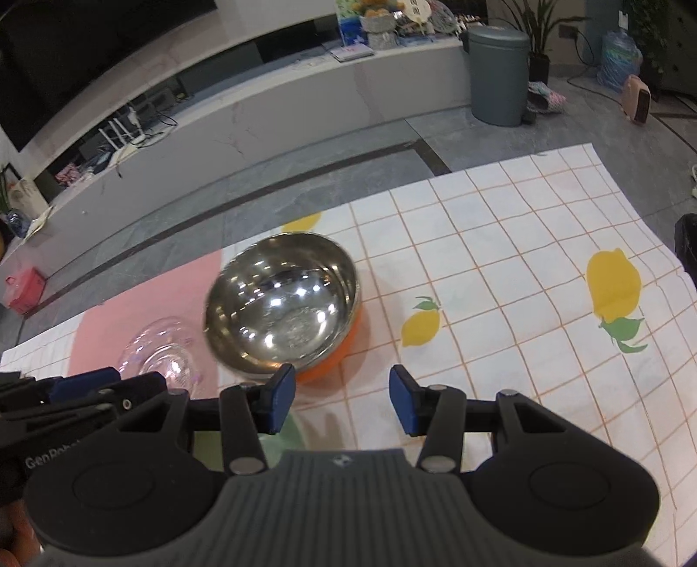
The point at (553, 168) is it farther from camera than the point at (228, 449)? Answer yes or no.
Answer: yes
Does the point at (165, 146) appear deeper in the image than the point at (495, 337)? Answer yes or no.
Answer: yes
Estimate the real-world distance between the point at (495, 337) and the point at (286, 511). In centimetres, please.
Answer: approximately 25.3 centimeters
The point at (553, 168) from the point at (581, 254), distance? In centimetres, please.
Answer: approximately 14.2 centimeters
